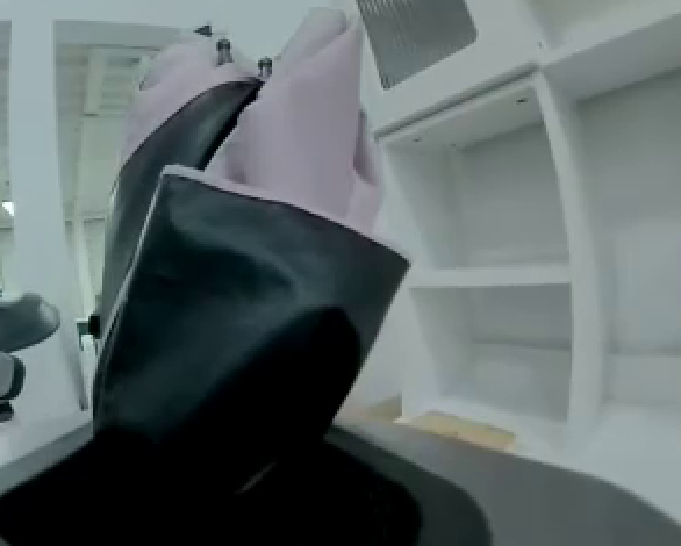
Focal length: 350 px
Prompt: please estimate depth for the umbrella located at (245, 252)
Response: 7.3cm

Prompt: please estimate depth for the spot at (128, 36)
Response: 140.4cm

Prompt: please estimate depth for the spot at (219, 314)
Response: 7.4cm

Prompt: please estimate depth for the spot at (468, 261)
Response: 82.0cm

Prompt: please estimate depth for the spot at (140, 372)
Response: 7.1cm

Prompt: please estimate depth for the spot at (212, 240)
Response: 7.0cm

